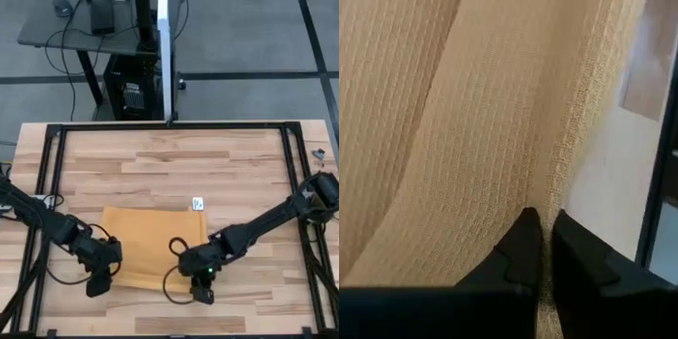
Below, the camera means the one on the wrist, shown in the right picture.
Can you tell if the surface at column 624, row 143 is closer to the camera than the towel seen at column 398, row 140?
no

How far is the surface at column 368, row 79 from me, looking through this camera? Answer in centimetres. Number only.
13.8

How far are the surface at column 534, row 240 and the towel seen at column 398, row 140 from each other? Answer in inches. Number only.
3.7

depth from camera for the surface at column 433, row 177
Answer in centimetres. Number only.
14.1

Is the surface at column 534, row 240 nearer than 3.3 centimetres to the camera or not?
no

